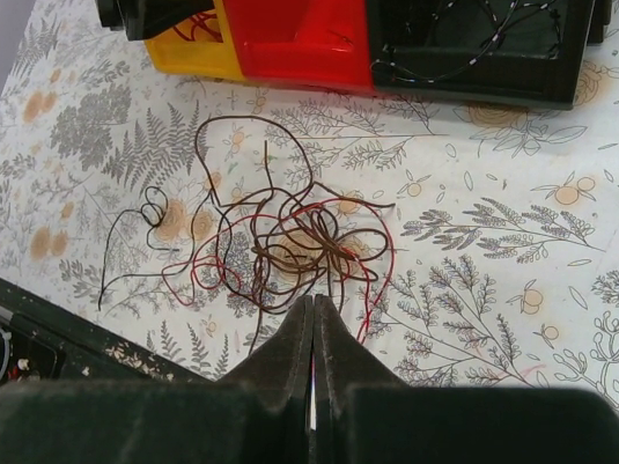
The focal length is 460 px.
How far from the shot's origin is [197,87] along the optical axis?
44.8 centimetres

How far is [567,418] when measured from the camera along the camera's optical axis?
0.032 metres

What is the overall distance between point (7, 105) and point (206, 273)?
0.519 metres

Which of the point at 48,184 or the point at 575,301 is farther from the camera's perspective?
the point at 48,184

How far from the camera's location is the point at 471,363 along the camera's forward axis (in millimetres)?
251

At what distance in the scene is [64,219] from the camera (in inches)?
20.24

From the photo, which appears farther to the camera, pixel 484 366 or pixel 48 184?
pixel 48 184

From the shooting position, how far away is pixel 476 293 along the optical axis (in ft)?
0.853

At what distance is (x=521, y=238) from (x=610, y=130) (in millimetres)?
75

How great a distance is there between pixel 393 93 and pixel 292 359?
24.5cm

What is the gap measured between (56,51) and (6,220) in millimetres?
242

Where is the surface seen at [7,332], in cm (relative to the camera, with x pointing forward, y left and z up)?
(49.0, 32.7, -10.9)

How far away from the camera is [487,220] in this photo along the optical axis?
0.878ft

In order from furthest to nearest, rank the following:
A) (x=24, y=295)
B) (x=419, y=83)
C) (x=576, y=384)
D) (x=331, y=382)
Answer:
(x=24, y=295)
(x=419, y=83)
(x=576, y=384)
(x=331, y=382)

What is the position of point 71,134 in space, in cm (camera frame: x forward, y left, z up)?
(55.5, 28.8, 11.7)

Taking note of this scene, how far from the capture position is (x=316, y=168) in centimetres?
34.5

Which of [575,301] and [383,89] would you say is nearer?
[575,301]

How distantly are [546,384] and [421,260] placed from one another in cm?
9.7

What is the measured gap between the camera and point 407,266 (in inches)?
11.27

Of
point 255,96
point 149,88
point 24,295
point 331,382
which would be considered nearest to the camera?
point 331,382

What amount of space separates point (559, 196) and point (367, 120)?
0.462 feet

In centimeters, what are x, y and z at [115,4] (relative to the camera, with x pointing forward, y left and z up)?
(32.5, 13.6, 16.0)

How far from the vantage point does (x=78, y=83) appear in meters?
0.578
